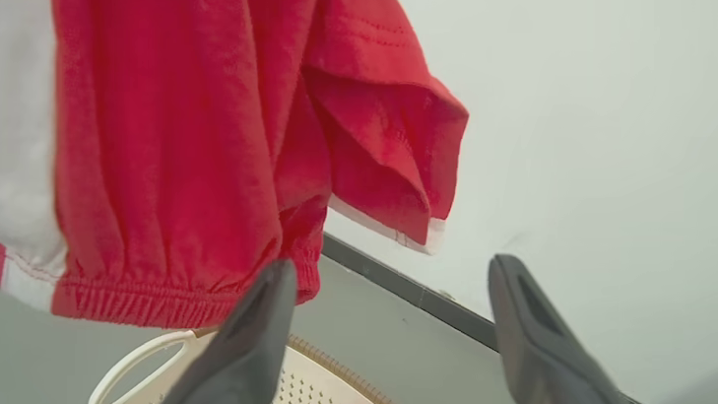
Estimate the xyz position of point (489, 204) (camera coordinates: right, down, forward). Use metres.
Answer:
(0.158, 0.003, 0.575)

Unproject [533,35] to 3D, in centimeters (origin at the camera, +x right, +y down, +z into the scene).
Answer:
(16.6, -15.6, 47.0)

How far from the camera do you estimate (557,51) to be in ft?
1.51

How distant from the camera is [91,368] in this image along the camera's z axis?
60.6cm

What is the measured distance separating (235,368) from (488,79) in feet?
1.61

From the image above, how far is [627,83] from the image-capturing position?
17.10 inches

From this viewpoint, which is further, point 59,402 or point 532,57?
point 59,402

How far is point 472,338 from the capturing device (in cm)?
69.3

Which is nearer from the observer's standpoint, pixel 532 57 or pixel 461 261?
pixel 532 57

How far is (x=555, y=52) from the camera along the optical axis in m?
0.46

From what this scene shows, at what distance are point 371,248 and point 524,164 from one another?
0.29 meters

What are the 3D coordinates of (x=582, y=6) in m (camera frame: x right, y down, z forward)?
(0.196, -0.170, 0.433)

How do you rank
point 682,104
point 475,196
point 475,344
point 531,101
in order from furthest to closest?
point 475,344 → point 475,196 → point 531,101 → point 682,104

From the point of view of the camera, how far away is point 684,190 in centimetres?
43.9

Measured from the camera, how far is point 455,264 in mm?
650

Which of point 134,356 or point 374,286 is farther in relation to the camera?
point 374,286

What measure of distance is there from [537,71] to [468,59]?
0.07 m

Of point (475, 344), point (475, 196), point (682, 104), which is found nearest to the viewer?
point (682, 104)

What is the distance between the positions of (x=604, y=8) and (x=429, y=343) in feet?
1.54

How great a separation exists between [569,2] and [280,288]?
17.42 inches

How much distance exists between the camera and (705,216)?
436 mm

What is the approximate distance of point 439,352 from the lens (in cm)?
67.9

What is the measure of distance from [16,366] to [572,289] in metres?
0.70
